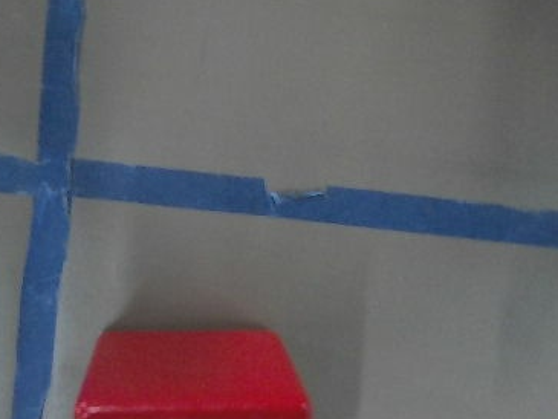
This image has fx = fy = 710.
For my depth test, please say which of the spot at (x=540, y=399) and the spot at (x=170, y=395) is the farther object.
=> the spot at (x=540, y=399)
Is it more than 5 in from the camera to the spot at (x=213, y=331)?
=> yes
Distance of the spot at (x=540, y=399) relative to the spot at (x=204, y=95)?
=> 5.0 in
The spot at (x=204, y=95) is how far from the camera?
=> 7.2 in
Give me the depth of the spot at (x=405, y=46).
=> 7.4 in
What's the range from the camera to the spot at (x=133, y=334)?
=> 7.3 in
